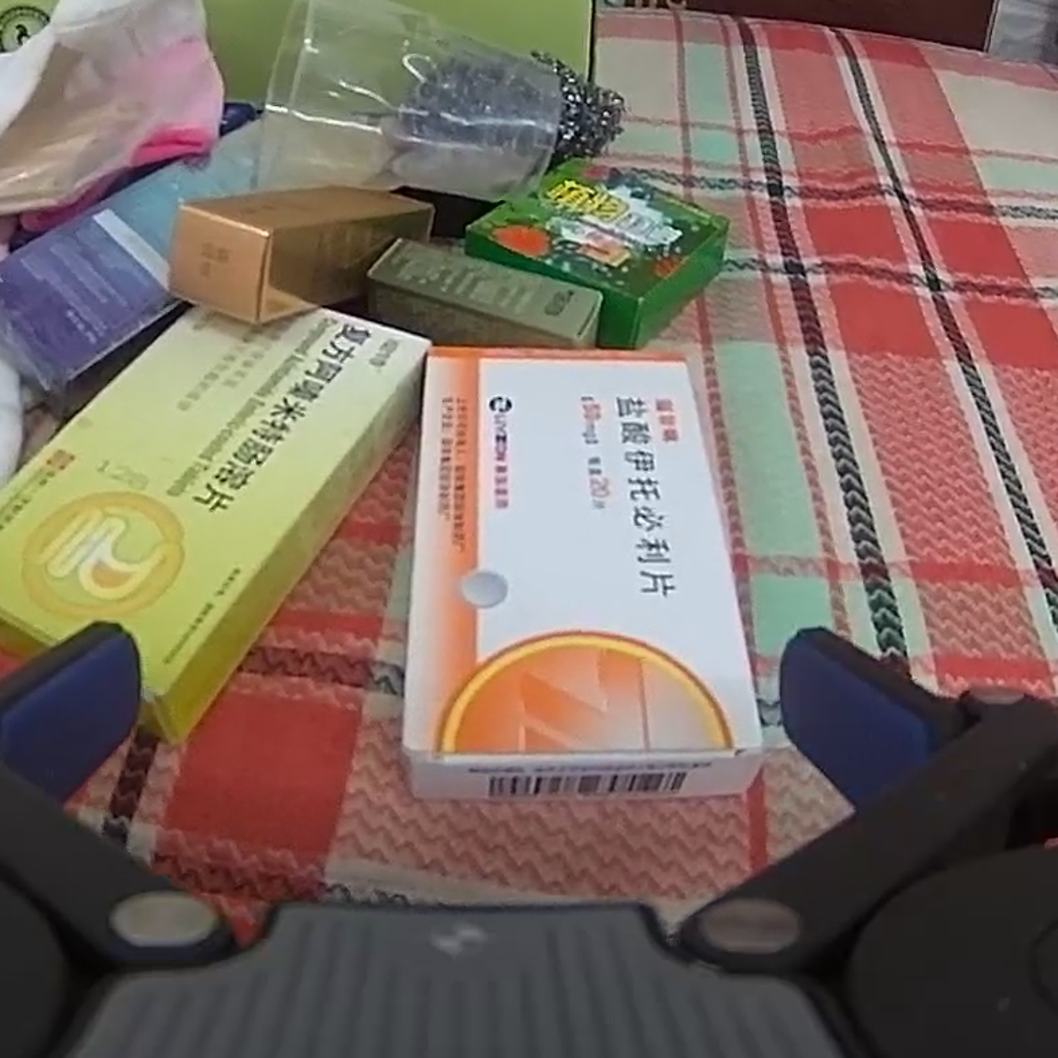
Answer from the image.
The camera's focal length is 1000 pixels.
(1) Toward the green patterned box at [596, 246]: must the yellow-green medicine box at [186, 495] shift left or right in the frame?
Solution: Right
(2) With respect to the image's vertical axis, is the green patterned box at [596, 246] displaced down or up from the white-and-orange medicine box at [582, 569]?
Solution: Up
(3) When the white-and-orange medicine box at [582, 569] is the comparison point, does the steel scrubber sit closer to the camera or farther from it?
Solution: Farther
